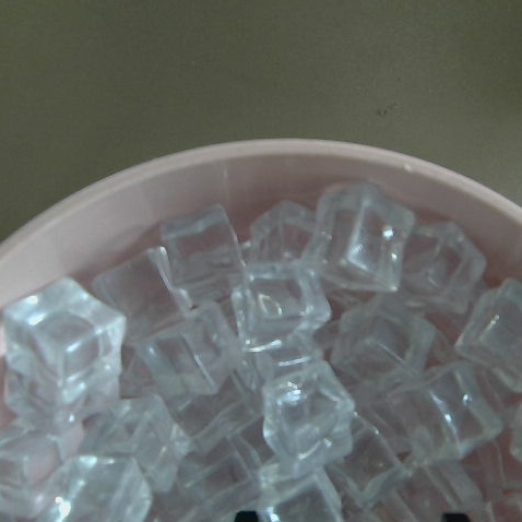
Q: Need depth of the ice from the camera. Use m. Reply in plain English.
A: The ice sits about 0.158 metres away.
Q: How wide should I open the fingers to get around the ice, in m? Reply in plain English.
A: I'd estimate 0.030 metres.
